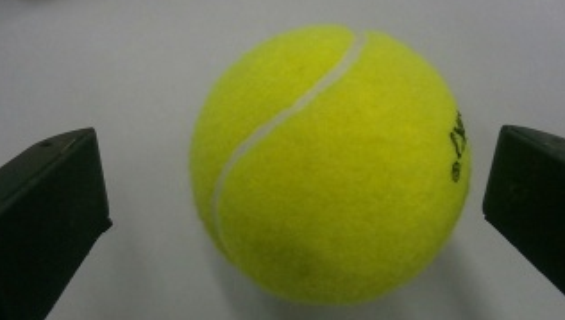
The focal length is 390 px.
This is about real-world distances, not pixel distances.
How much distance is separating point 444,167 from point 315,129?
2.6 centimetres

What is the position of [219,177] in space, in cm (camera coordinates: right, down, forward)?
(-1.3, 0.4, 8.1)

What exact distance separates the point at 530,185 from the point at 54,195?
0.306ft

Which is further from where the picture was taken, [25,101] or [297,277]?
[25,101]

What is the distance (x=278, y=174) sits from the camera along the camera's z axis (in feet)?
0.245

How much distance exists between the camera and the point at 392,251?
0.247 feet

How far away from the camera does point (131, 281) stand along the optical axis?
12.7 centimetres

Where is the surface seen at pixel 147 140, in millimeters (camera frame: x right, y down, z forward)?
(-50, -7, 141)

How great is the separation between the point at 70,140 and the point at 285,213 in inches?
1.88

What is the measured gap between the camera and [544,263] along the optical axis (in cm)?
7.9

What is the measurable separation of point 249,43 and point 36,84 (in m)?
0.087

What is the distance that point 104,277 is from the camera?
0.128 m

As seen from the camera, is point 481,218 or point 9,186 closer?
point 9,186

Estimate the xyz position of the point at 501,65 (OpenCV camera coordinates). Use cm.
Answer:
(7.9, -3.4, 14.2)

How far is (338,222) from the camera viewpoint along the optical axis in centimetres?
7.3

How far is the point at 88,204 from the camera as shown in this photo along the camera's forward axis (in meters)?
0.083

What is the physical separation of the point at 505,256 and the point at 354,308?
0.049m

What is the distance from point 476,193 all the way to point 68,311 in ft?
0.456

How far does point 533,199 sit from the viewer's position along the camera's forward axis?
8.0 cm

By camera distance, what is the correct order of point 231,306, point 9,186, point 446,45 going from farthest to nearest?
1. point 446,45
2. point 231,306
3. point 9,186

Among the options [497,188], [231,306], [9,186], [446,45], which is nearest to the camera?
[9,186]

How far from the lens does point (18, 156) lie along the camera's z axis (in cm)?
7.4

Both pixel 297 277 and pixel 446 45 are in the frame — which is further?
pixel 446 45
